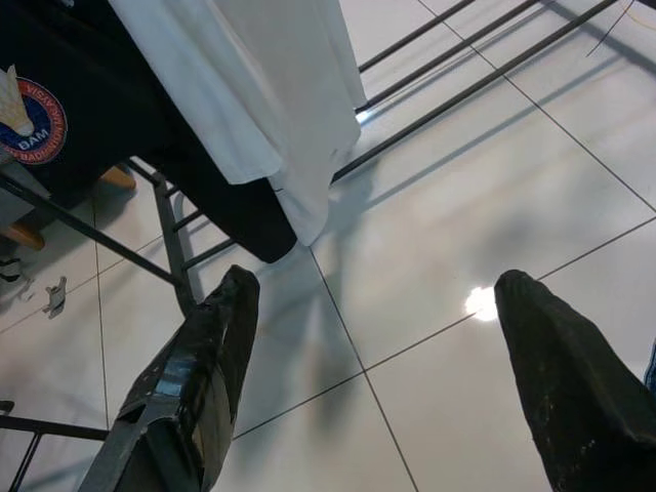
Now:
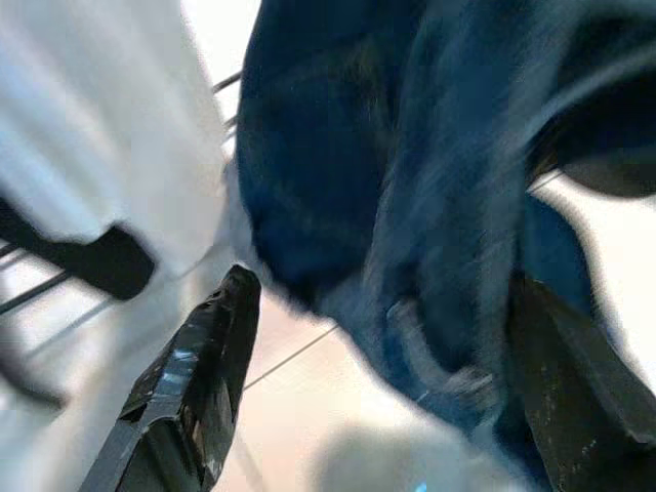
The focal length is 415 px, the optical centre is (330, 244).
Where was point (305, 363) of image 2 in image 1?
[462, 335]
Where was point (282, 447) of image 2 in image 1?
[433, 416]
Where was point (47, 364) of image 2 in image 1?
hidden
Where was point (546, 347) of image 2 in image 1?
on the gripper
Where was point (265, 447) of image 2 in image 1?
[416, 413]
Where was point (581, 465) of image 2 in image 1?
on the gripper
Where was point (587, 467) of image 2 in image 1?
on the gripper
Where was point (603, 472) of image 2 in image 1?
on the gripper
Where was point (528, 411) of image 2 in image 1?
on the gripper
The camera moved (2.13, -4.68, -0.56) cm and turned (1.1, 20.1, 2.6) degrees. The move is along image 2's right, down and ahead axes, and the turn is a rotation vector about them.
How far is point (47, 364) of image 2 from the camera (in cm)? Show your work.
Match in image 1: hidden, so can't triangulate
Depth by eye ≈ 78.5 cm
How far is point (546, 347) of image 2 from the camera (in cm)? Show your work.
Match in image 1: it moves with the camera, so can't triangulate
Depth by eye ≈ 8.0 cm
